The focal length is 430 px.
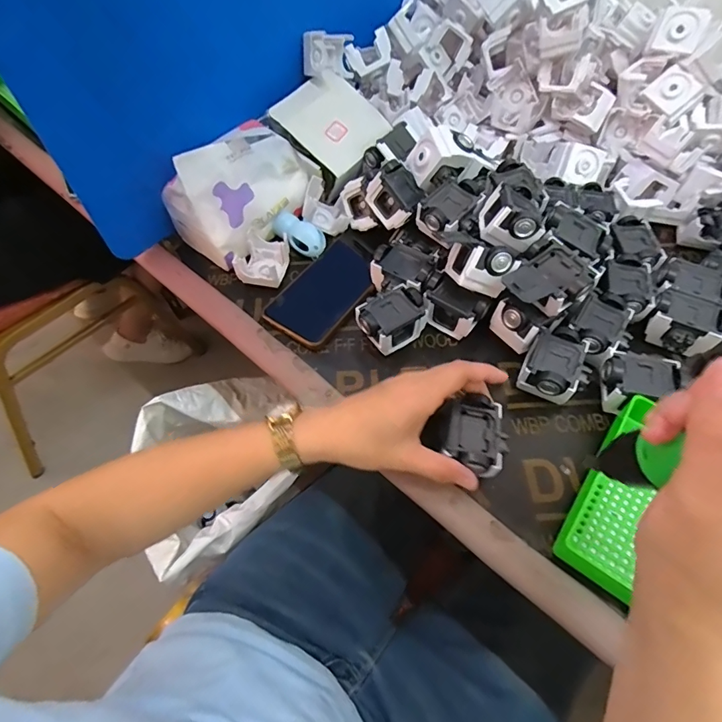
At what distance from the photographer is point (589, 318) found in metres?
0.399

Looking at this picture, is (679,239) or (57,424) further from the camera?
(57,424)

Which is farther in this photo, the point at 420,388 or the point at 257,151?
the point at 257,151

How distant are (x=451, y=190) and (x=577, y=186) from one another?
0.184 m

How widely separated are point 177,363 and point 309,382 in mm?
1007

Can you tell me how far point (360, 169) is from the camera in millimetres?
518

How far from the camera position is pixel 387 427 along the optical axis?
1.028ft

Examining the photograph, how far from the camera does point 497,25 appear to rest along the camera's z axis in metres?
0.526

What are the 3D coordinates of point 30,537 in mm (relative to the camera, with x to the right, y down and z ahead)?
(-229, 122, 299)

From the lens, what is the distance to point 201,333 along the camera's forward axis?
131.8 cm

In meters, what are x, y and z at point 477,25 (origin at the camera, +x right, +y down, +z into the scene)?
(0.156, -0.450, 0.577)

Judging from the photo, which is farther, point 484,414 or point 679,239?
point 679,239

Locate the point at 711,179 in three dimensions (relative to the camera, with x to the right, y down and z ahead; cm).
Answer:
(40.0, -20.8, 49.2)

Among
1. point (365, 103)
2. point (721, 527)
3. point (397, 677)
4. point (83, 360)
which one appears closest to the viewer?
point (721, 527)

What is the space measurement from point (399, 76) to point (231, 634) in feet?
2.219

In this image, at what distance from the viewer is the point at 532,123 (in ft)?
1.815

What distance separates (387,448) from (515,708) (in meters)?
0.304

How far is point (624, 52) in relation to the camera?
52.9 centimetres

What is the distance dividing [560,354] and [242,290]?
33.0 cm

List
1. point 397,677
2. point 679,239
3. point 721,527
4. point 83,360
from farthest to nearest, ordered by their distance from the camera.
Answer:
point 83,360, point 679,239, point 397,677, point 721,527

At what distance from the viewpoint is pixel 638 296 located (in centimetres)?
41.0

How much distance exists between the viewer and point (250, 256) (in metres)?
0.483

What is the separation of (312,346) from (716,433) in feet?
1.068
